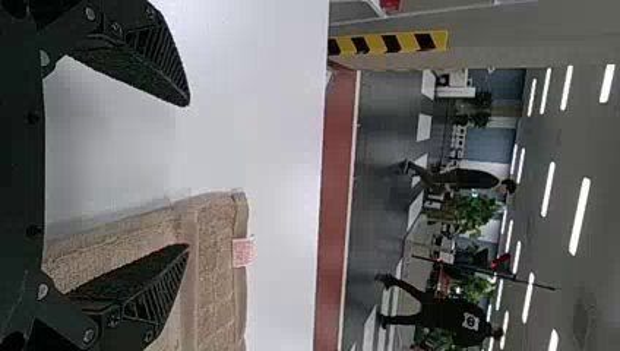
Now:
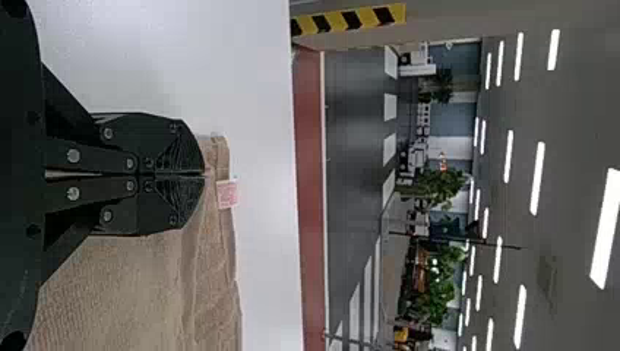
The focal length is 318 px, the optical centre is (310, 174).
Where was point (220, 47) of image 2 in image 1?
[250, 103]
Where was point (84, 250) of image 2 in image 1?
hidden
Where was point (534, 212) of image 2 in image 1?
[573, 252]
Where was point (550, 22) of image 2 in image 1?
[606, 57]
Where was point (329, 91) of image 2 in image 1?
[363, 109]
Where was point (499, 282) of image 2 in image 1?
[528, 323]
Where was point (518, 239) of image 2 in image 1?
[552, 278]
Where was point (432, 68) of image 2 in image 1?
[471, 91]
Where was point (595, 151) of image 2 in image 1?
out of view
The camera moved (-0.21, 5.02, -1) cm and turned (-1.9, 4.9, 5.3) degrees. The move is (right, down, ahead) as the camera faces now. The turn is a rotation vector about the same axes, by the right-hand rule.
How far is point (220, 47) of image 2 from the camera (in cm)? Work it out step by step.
In image 1: (250, 103)
Lens distortion: small
Corrected for the turn = (250, 103) rotated by (1.9, -4.9, -5.3) degrees = (214, 98)
Disparity in y = 98 - 47 = 51 px
Pixels from centre = 98 - 174 = -76 px
Depth = (focal length * move down - pixels from centre * move ahead) / disparity = (318 * 5.02 - (-76) * (-1)) / 51 = (1596.36 - 76) / 51 = 1520.36 / 51 = 29.8 cm
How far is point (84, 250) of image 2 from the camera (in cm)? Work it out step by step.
In image 1: hidden, so can't triangulate
Estimated depth ~ 18.4 cm
